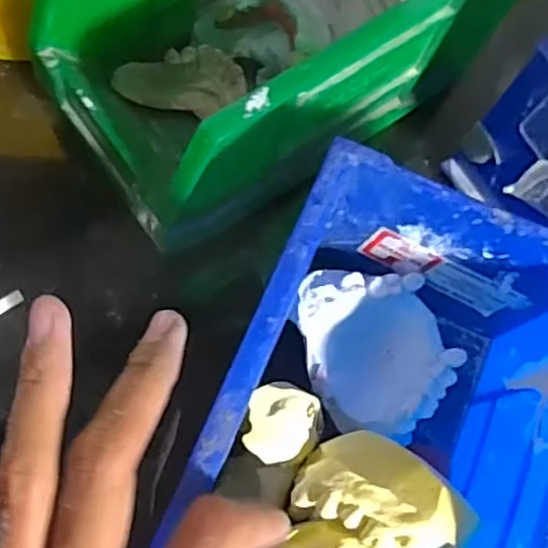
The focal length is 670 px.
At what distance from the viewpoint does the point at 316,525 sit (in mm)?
210

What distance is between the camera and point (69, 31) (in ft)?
0.863

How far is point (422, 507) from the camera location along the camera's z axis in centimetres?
19.7

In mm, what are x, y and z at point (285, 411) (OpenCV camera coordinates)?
(2, 44, 213)

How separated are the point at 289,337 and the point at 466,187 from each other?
0.383ft

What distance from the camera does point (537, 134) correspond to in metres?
0.261

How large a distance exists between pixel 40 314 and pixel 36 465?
3.8 centimetres

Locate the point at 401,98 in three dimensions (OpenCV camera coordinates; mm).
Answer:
(54, -78, 318)

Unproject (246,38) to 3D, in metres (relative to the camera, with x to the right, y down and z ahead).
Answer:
(-0.015, -0.102, 0.299)

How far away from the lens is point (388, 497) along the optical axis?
200mm

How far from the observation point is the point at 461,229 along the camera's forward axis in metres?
0.225

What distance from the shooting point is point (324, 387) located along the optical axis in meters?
0.243

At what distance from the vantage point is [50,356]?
16.2 cm

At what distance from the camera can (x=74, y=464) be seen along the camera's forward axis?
0.156 m
